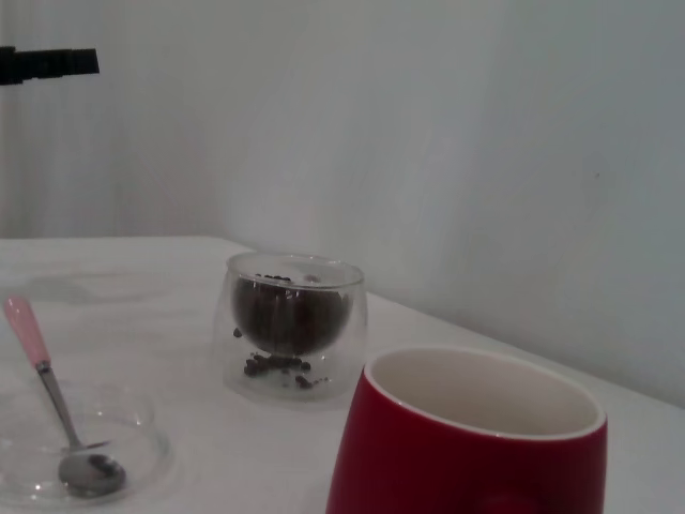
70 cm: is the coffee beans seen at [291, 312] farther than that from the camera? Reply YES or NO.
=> NO
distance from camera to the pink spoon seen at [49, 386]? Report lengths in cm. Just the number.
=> 34
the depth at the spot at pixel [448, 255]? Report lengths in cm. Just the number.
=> 59
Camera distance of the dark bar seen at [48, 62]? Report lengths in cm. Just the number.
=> 49
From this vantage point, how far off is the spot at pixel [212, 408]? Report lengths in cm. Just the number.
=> 37
